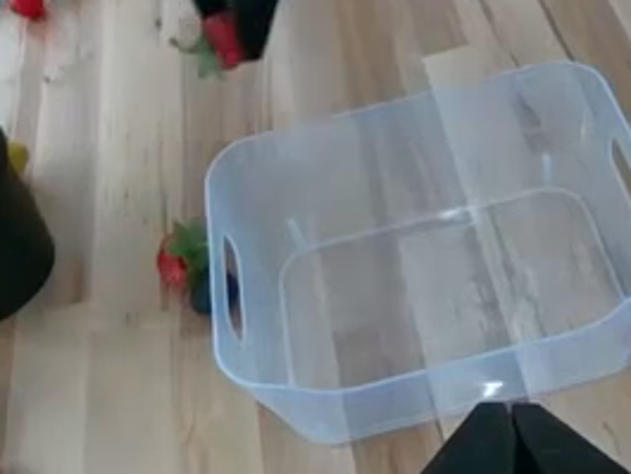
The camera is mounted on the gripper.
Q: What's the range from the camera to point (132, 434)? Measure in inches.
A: 16in
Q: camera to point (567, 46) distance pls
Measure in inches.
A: 19in
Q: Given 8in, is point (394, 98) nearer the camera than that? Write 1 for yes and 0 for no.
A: 0
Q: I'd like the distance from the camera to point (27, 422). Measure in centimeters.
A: 42cm
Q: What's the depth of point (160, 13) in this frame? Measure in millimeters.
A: 612mm
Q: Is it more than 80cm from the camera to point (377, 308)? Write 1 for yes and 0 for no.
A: 0
